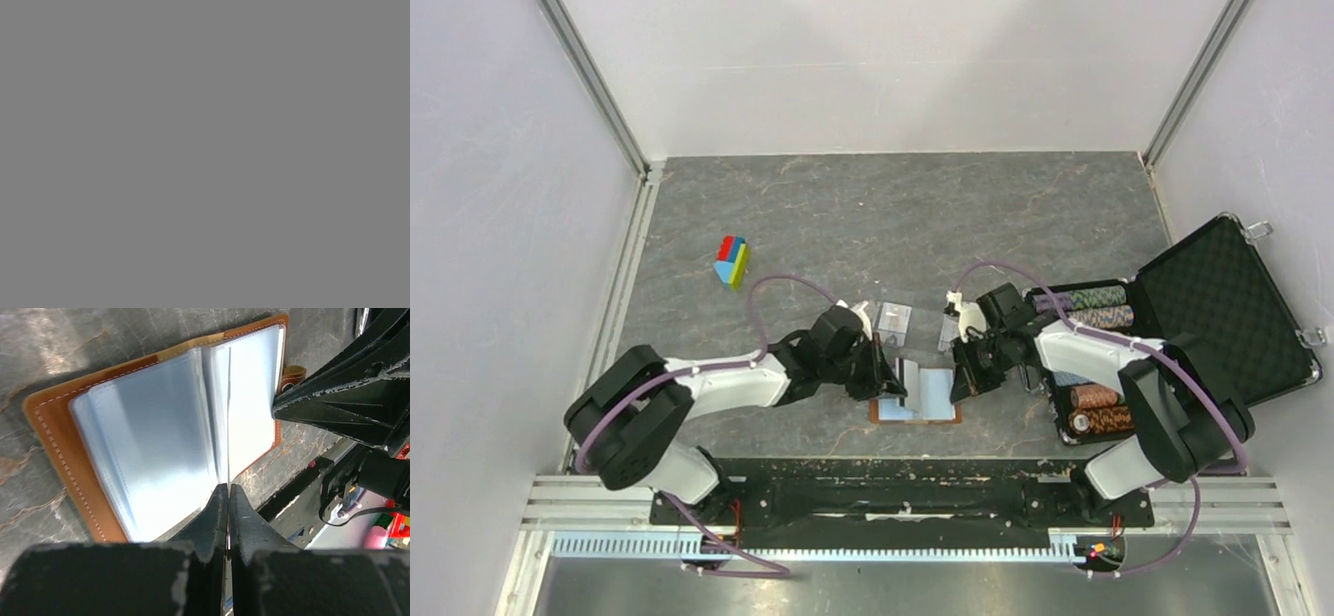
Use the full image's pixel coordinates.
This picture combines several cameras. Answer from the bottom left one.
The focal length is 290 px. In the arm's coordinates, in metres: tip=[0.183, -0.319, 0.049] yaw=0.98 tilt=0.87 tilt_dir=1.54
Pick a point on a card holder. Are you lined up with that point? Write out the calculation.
Card holder: pixel (45, 422)
Spot straight below the gripper: (183, 466)
Gap right in the image ≈ -0.063 m
Gap up in the image ≈ 0.044 m
Image right, in the arm's axes = (cos(yaw), sin(yaw)) = (cos(0.98), sin(0.98)) = (0.557, 0.830)
Image up, in the arm's axes = (-sin(yaw), cos(yaw)) = (-0.830, 0.557)
Move = gap right × image right + gap up × image up = -0.063 × (0.557, 0.830) + 0.044 × (-0.830, 0.557) = (-0.072, -0.028) m
New position = tip + move = (0.183, -0.319) + (-0.072, -0.028) = (0.111, -0.347) m
Distance to move = √((-0.072)² + (-0.028)²) = 0.077 m
Lined up (within 0.02 m)? 0.077 ≥ 0.02, so no
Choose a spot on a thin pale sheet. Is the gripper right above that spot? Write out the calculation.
Thin pale sheet: pixel (228, 428)
Spot straight below the gripper: (183, 466)
Gap right in the image ≈ 0.037 m
Gap up in the image ≈ 0.015 m
Image right, in the arm's axes = (cos(yaw), sin(yaw)) = (cos(0.98), sin(0.98)) = (0.557, 0.830)
Image up, in the arm's axes = (-sin(yaw), cos(yaw)) = (-0.830, 0.557)
Move = gap right × image right + gap up × image up = 0.037 × (0.557, 0.830) + 0.015 × (-0.830, 0.557) = (0.008, 0.039) m
New position = tip + move = (0.183, -0.319) + (0.008, 0.039) = (0.191, -0.280) m
Distance to move = √(0.008² + 0.039²) = 0.040 m
Lined up (within 0.02 m)? 0.040 ≥ 0.02, so no
